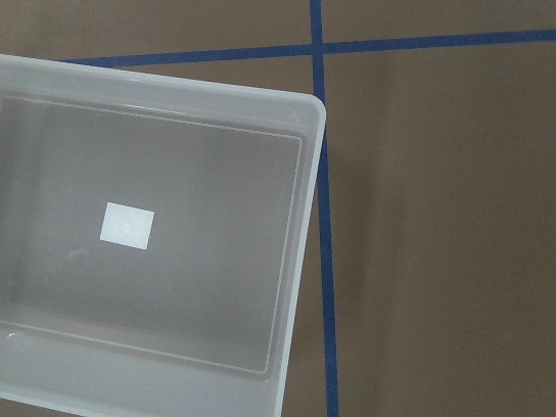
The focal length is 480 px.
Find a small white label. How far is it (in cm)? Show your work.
Position in the image: (128, 225)
Edge pixels: (103, 220), (151, 231)
Size in pixels = sqrt((151 - 103)^2 + (231 - 220)^2) = 49 px
Real size ≈ 4.6 cm
Depth = focal length * real size / size in pixels = 480 * 4.6 / 49 = 45.1 cm
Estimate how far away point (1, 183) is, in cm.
45.1
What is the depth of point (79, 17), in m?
0.458
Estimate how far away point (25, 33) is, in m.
0.463
